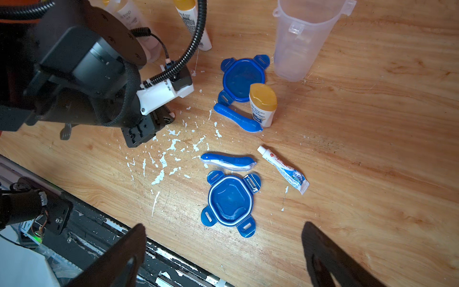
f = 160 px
does the tool need to go right to center on the toothbrush at (x=235, y=120)
Reply YES or NO.
=> YES
which direction should the robot hand go, and how much, to face the yellow-capped bottle at (x=263, y=104) straight on
No need to be exact. Spell it out.
=> right forty-seven millimetres / up thirty-five millimetres
Range to the yellow-capped bottle at (x=263, y=104)? No need to be exact. Spell it out.
=> two hundred three millimetres
How big is the gap between the gripper tips and the blue lid at (x=231, y=198)? No need to be exact. Spell it out.
=> two hundred eighteen millimetres
